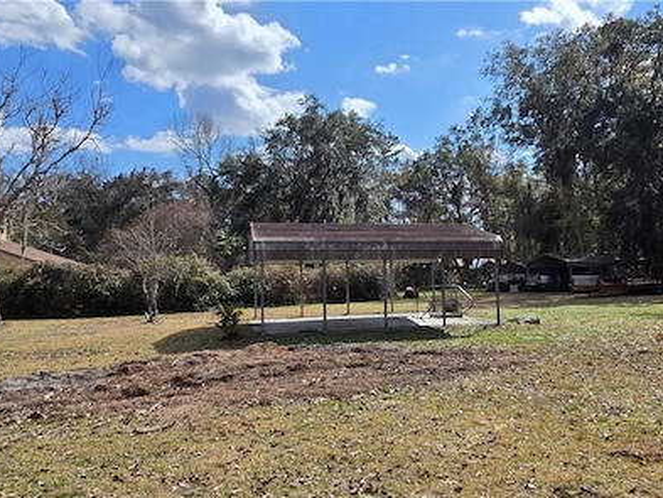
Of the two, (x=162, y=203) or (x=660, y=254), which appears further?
(x=162, y=203)

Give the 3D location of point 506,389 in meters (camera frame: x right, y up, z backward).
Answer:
(2.13, -1.70, -7.66)

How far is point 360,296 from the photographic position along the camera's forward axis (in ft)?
96.3

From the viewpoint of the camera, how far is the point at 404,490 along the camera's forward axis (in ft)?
14.8

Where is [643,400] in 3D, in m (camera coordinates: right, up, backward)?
(3.40, -1.66, -6.78)

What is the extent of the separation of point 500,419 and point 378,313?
1360 centimetres

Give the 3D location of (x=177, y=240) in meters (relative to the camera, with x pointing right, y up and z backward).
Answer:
(-8.40, 0.46, -36.36)

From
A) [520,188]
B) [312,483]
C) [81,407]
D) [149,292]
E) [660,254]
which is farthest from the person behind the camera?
[520,188]

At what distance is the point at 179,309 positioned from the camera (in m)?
26.1

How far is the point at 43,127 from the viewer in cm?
2088

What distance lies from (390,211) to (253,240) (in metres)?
33.2

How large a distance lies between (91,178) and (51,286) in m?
25.7

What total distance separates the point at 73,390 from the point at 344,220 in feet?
107

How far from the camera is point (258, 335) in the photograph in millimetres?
14694

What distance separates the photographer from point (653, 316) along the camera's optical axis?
16.2 metres

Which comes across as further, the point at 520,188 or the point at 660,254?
the point at 520,188

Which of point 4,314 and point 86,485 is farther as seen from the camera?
point 4,314

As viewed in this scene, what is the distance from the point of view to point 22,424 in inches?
281

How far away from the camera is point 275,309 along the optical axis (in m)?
24.5

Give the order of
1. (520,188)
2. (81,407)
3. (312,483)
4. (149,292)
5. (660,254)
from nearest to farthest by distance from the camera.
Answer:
1. (312,483)
2. (81,407)
3. (149,292)
4. (660,254)
5. (520,188)

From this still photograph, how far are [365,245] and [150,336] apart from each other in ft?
18.4

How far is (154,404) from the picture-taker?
7686 mm

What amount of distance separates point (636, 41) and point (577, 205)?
950cm
